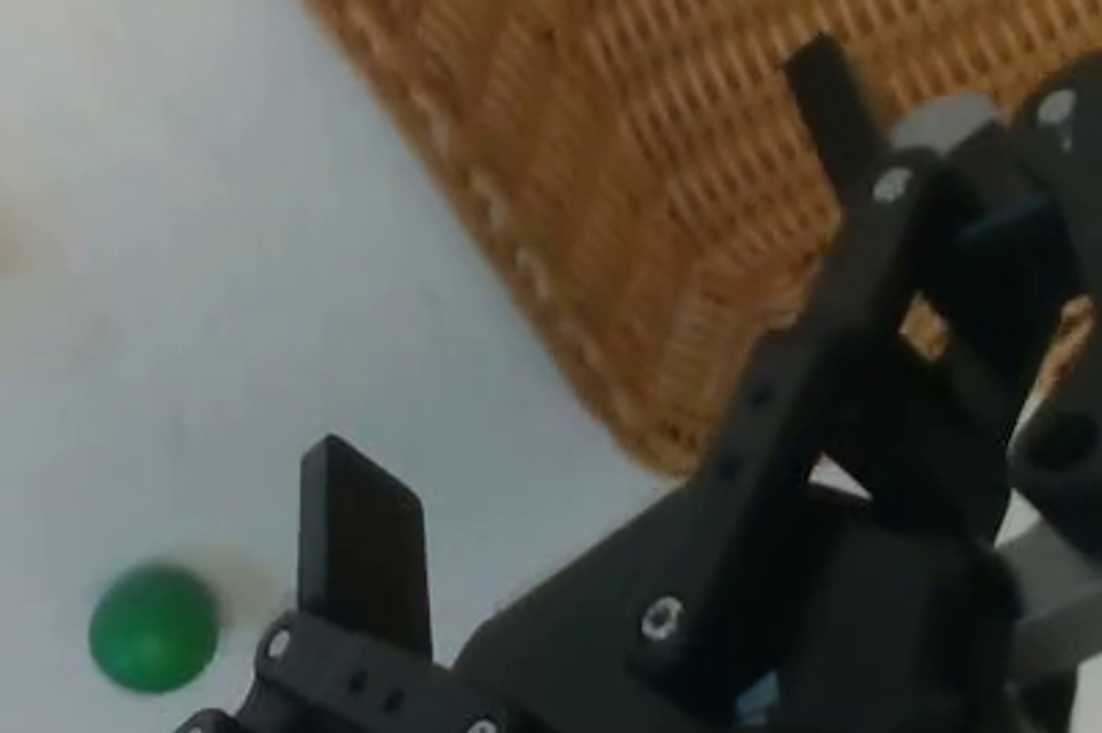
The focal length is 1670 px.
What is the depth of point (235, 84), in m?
0.441
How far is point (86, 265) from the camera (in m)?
0.488
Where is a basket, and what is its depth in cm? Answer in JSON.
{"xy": [582, 67], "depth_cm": 41.5}
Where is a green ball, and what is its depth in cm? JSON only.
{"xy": [152, 626], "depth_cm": 55.8}
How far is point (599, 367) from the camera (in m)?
0.420
